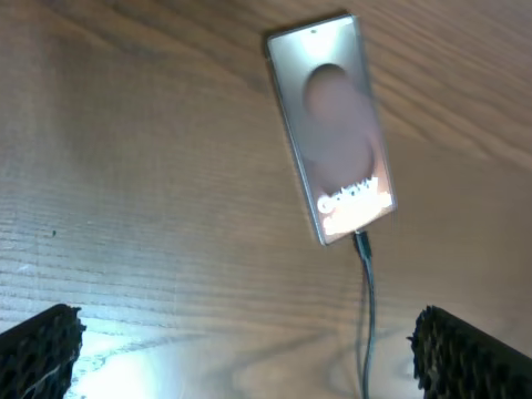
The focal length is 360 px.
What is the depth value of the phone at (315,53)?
approximately 10.1 inches
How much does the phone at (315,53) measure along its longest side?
approximately 6.3 inches
